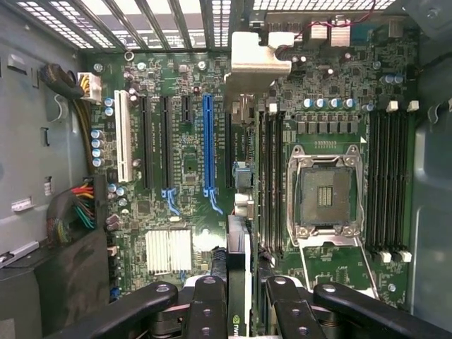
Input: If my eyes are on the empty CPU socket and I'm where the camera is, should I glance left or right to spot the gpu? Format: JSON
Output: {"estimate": "left"}
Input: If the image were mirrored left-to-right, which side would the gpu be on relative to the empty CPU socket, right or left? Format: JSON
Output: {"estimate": "right"}
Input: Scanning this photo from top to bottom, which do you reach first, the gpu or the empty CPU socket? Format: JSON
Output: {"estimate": "the empty CPU socket"}
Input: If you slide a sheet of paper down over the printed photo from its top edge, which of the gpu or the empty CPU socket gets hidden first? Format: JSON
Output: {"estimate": "the empty CPU socket"}
